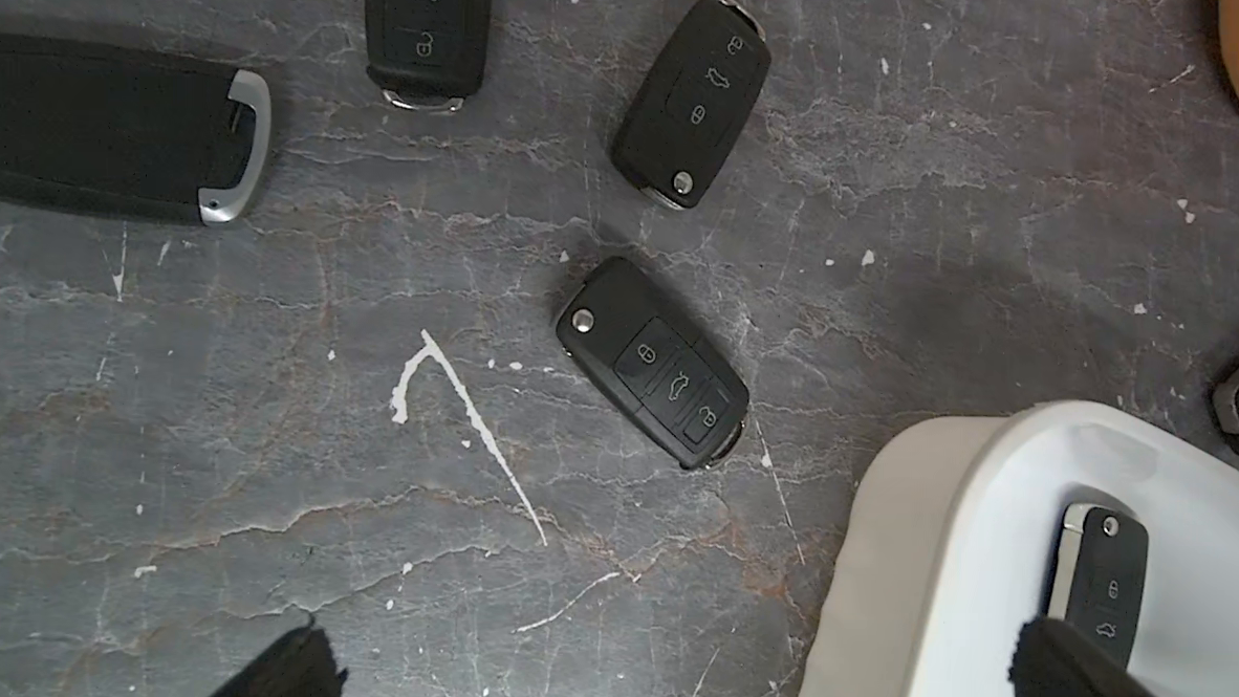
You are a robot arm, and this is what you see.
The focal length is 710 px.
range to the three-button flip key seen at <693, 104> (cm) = 22.1
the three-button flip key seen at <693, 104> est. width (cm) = 3.4
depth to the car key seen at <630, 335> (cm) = 20.9
